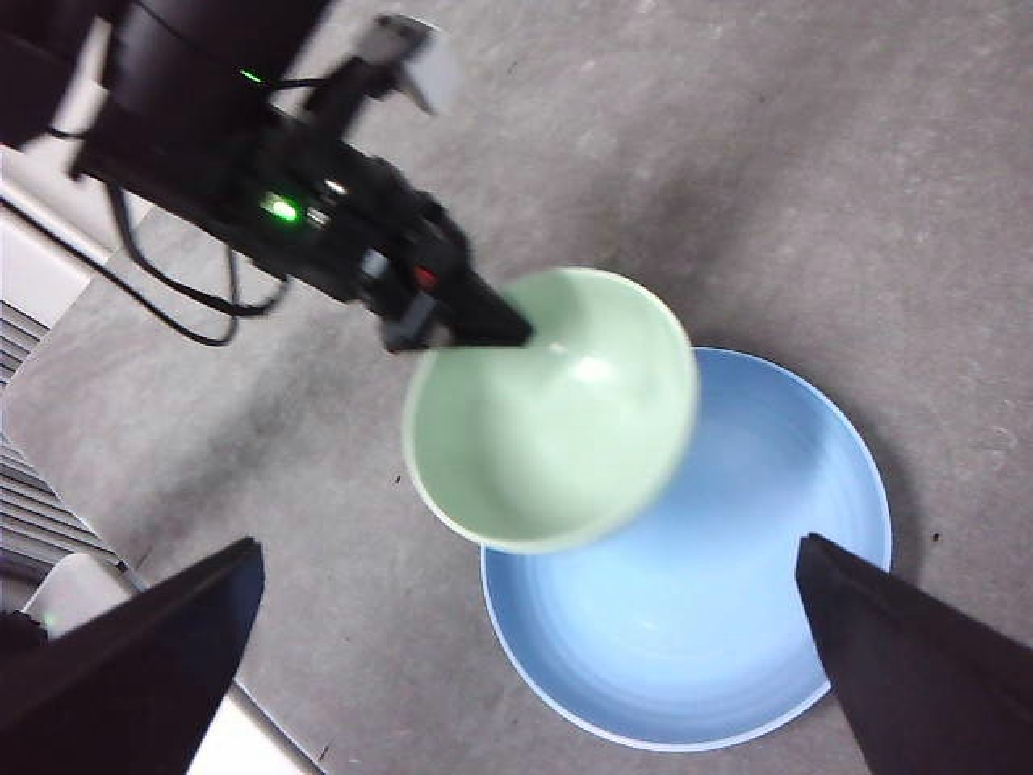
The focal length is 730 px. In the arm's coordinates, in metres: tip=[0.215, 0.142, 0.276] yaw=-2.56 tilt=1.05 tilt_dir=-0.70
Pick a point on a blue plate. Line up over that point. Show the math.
Blue plate: pixel (662, 633)
Spot straight below the gripper: (785, 765)
Gap right in the picture ≈ -0.045 m
Gap up in the picture ≈ 0.057 m
Picture right, in the arm's axes = (cos(yaw), sin(yaw)) = (cos(-2.56), sin(-2.56)) = (-0.836, -0.549)
Picture up, in the arm's axes = (-sin(yaw), cos(yaw)) = (0.549, -0.836)
Move = gap right × picture right + gap up × picture up = -0.045 × (-0.836, -0.549) + 0.057 × (0.549, -0.836) = (0.069, -0.023) m
New position = tip + move = (0.215, 0.142) + (0.069, -0.023) = (0.284, 0.119) m
Distance to move = √(0.069² + (-0.023)²) = 0.073 m
Lined up to begin with (within 0.02 m)? 0.073 ≥ 0.02, so no
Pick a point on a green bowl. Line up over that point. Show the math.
Green bowl: pixel (543, 443)
Spot straight below the gripper: (785, 765)
Gap right in the picture ≈ -0.084 m
Gap up in the picture ≈ 0.145 m
Picture right, in the arm's axes = (cos(yaw), sin(yaw)) = (cos(-2.56), sin(-2.56)) = (-0.836, -0.549)
Picture up, in the arm's axes = (-sin(yaw), cos(yaw)) = (0.549, -0.836)
Move = gap right × picture right + gap up × picture up = -0.084 × (-0.836, -0.549) + 0.145 × (0.549, -0.836) = (0.150, -0.075) m
New position = tip + move = (0.215, 0.142) + (0.150, -0.075) = (0.365, 0.067) m
Distance to move = √(0.150² + (-0.075)²) = 0.168 m
Lined up to begin with (within 0.02 m)? 0.168 ≥ 0.02, so no
